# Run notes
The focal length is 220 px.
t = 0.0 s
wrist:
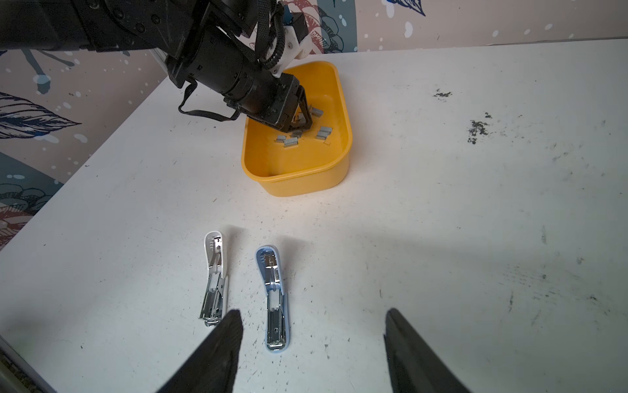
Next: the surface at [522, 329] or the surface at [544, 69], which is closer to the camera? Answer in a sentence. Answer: Of the surface at [522, 329] and the surface at [544, 69], nearest the camera position is the surface at [522, 329].
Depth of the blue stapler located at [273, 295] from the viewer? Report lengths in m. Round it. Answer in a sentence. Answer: The blue stapler located at [273, 295] is at a depth of 0.26 m.
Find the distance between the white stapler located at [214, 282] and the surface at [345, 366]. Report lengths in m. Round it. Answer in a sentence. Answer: In the real scene, the white stapler located at [214, 282] and the surface at [345, 366] are separated by 0.18 m, point to point.
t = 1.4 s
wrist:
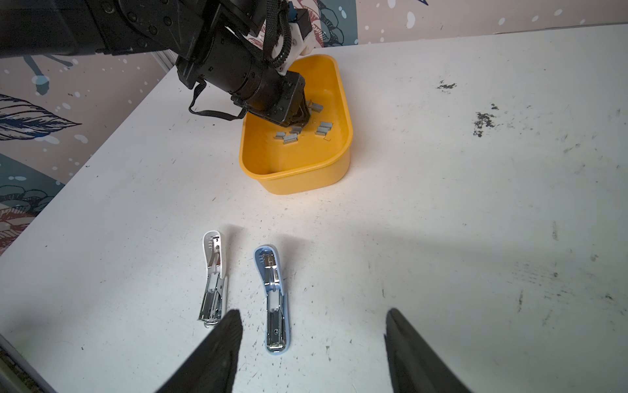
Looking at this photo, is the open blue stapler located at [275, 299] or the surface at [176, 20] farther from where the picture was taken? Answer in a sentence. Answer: Of the open blue stapler located at [275, 299] and the surface at [176, 20], the more distant from the viewpoint is the open blue stapler located at [275, 299].
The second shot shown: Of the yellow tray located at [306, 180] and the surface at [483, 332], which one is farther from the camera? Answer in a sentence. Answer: Comparing the surface at [483, 332] with the yellow tray located at [306, 180], the object at greater depth is the yellow tray located at [306, 180].
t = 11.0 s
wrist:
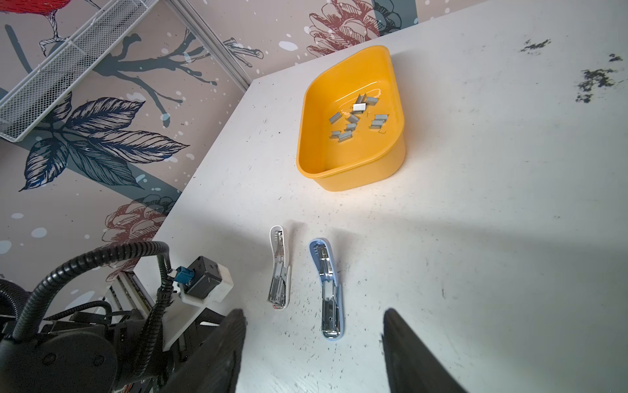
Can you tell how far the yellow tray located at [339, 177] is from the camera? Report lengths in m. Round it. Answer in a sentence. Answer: The yellow tray located at [339, 177] has a depth from the camera of 0.31 m.
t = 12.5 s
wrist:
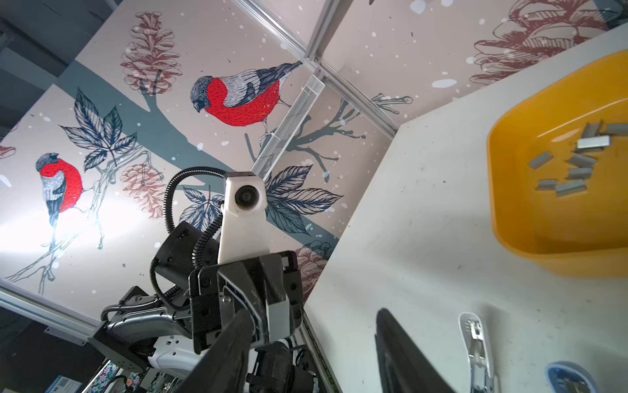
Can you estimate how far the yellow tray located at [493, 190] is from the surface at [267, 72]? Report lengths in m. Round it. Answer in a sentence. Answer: distance from the surface at [267, 72] to the yellow tray located at [493, 190] is roughly 0.73 m
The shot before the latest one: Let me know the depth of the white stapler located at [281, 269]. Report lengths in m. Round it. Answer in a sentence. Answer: The camera's distance to the white stapler located at [281, 269] comes out to 0.33 m.
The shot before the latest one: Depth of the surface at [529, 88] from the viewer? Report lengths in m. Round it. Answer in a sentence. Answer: The surface at [529, 88] appears at a camera distance of 0.28 m.
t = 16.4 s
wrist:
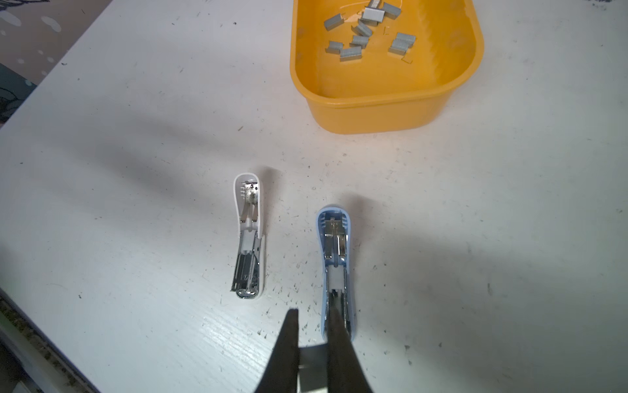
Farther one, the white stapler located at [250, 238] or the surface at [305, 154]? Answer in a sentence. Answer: Of the white stapler located at [250, 238] and the surface at [305, 154], the one with the larger depth is the surface at [305, 154].
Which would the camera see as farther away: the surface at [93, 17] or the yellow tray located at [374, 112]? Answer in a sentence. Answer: Between the surface at [93, 17] and the yellow tray located at [374, 112], the more distant from the lens is the surface at [93, 17].
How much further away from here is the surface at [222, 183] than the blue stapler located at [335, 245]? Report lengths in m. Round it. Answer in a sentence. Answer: Subtracting the depth of the blue stapler located at [335, 245] from that of the surface at [222, 183] gives 0.07 m.
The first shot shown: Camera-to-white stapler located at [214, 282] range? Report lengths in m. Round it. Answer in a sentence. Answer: The camera sees the white stapler located at [214, 282] at a depth of 0.29 m.
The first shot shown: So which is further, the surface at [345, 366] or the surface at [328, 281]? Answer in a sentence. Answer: When the surface at [345, 366] and the surface at [328, 281] are compared by camera distance, the farther is the surface at [328, 281].
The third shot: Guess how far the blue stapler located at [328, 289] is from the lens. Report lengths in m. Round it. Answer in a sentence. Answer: The blue stapler located at [328, 289] appears at a camera distance of 0.27 m.
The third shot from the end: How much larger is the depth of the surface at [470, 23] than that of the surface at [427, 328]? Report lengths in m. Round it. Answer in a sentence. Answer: The surface at [470, 23] is more remote from the camera than the surface at [427, 328] by 0.16 m.
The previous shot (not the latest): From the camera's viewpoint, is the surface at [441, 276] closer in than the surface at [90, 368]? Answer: yes
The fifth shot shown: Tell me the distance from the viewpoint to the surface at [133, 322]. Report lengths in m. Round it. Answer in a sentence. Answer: Seen from the camera, the surface at [133, 322] lies at a depth of 0.22 m.
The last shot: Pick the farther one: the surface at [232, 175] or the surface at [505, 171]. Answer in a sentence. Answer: Between the surface at [232, 175] and the surface at [505, 171], the more distant from the lens is the surface at [232, 175].
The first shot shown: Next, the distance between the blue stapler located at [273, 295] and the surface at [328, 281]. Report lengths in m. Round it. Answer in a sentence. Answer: The Euclidean distance from the blue stapler located at [273, 295] to the surface at [328, 281] measures 0.07 m.
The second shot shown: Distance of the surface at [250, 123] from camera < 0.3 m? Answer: no
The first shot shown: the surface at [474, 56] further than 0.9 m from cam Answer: no
